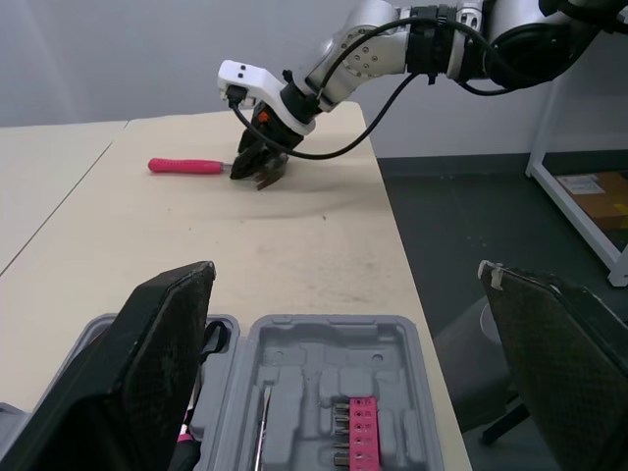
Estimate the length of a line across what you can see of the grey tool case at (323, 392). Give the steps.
Actual span ~ 14.4 cm
Opposite edges: (200, 392), (429, 392)
Span in pixels = 429 - 200 = 229 px
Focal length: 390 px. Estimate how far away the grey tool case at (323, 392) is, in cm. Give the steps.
Distance = focal length * actual span / span in pixels = 390 * 14.4 / 229 = 24.5 cm
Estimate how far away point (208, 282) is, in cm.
9.9
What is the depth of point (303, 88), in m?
0.398
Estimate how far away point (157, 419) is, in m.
0.065
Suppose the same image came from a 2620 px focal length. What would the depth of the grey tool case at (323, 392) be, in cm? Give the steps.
Distance = focal length * actual span / span in pixels = 2620 * 14.4 / 229 = 164.8 cm
